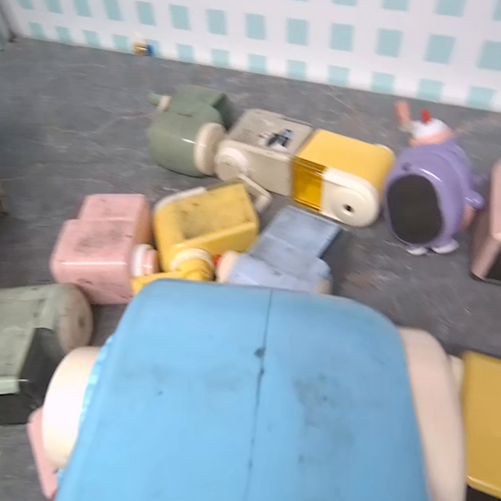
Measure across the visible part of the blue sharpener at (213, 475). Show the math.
Physical span ~ 5.7 cm
Edge pixels: (59, 475), (425, 475)
Apparent span = 425 - 59 = 366 px
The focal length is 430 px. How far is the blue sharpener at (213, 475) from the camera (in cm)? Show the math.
Depth = focal length * physical span / apparent span = 430 * 5.7 / 366 = 6.7 cm
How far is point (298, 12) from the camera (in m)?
0.559
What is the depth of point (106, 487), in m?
0.064
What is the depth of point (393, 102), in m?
0.541
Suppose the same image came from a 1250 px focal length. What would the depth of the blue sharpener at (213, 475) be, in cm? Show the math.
Depth = focal length * physical span / apparent span = 1250 * 5.7 / 366 = 19.5 cm
